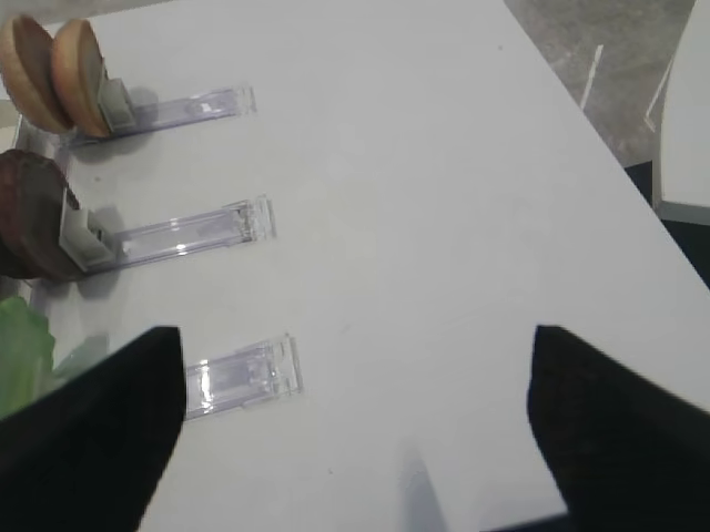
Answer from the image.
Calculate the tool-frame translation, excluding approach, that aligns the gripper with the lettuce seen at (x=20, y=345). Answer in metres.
left 0.178 metres / down 0.086 metres
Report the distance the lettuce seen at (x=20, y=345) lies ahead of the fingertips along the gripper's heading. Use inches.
approximately 5.8 inches
